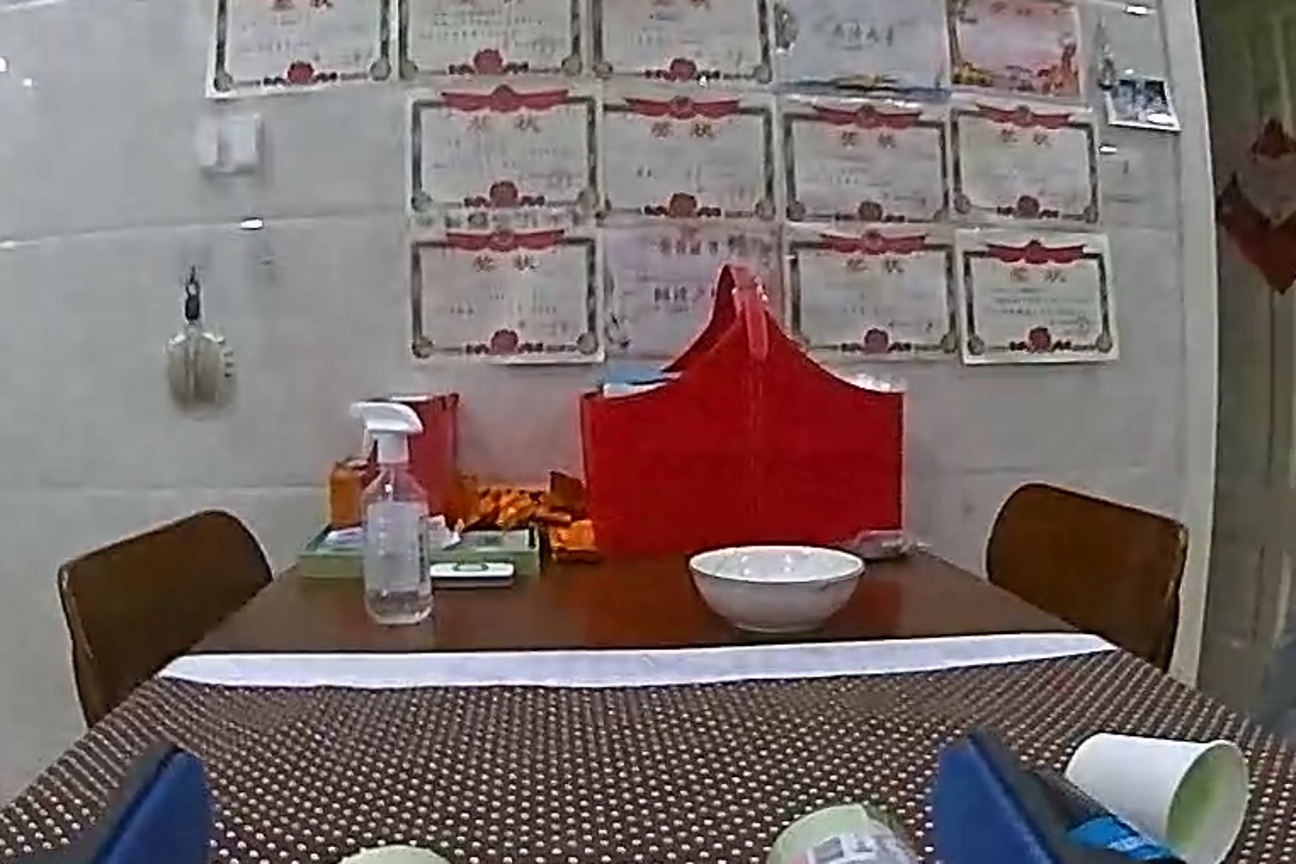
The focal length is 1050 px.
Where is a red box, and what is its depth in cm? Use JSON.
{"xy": [742, 441], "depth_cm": 130.9}
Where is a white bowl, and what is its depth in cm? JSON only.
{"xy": [776, 585], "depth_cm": 92.3}
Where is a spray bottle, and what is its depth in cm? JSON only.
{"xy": [393, 509], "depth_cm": 102.1}
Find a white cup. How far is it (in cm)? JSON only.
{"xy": [1164, 793], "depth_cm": 43.1}
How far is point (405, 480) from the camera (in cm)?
102.9
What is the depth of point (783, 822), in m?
0.56
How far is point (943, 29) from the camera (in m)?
1.44
